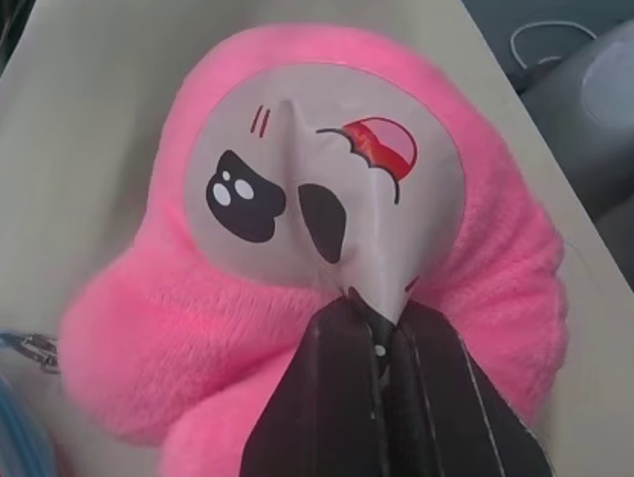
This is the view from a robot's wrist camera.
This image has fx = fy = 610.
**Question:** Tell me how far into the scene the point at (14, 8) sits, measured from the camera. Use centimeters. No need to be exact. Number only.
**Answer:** 15

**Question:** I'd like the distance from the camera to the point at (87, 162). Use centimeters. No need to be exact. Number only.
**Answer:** 19

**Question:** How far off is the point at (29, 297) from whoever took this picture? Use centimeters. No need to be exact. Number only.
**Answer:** 17

